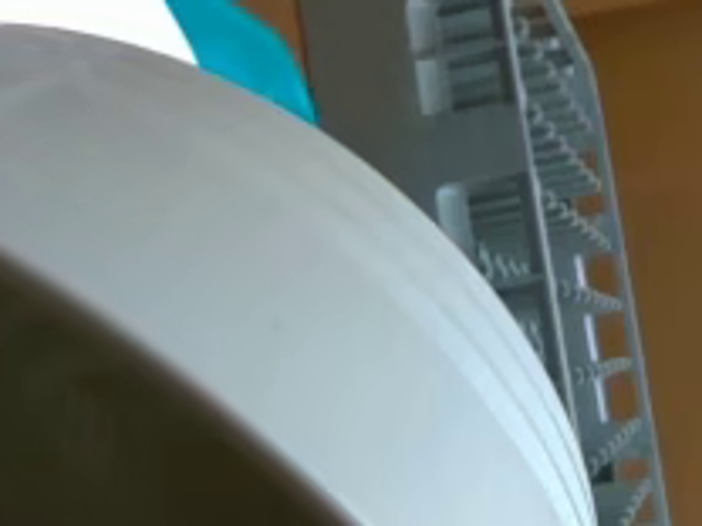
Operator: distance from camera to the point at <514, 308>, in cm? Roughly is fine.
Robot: Somewhere near 53 cm.
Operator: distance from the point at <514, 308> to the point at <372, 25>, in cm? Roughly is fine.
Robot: Roughly 16 cm in a straight line.
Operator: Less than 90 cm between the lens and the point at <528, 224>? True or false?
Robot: True
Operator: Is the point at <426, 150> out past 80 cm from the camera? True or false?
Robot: False
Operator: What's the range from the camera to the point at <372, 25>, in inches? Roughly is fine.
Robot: Approximately 22 in.
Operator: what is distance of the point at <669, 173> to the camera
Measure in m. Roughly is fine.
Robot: Somewhere near 1.06 m.
